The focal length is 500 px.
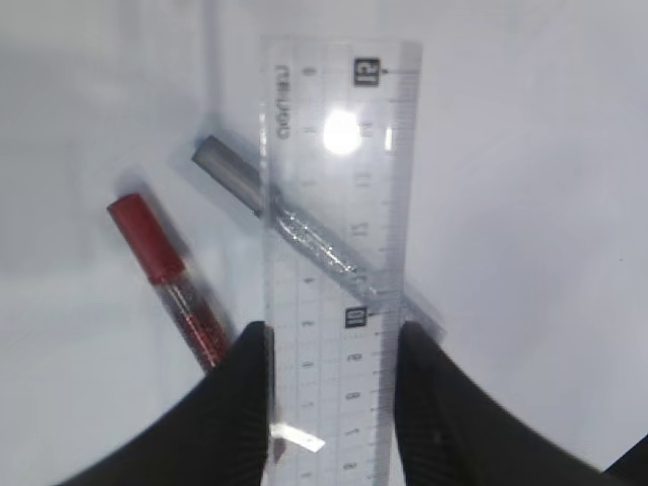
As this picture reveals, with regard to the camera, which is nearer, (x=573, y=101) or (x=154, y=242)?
(x=154, y=242)

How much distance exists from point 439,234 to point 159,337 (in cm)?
12.1

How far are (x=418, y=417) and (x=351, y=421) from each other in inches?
1.39

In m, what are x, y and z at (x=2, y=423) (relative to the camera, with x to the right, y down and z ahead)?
(-0.128, 0.078, 0.199)

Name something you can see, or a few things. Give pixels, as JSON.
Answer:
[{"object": "clear ruler", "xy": [338, 243]}]

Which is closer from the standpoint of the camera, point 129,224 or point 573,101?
point 129,224

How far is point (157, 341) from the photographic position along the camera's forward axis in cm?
20.0

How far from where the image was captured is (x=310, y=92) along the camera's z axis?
10.5 cm

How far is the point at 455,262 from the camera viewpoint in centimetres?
21.4

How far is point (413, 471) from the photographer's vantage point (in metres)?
0.10

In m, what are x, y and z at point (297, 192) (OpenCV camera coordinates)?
(-0.006, -0.007, 0.109)

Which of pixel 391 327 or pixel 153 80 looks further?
pixel 153 80

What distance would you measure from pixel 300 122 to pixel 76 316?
0.444 ft

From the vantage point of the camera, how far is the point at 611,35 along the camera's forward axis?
193mm

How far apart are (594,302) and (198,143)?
190mm

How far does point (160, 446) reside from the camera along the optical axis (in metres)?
0.07

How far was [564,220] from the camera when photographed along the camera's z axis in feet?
0.71

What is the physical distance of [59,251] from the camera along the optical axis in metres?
0.18
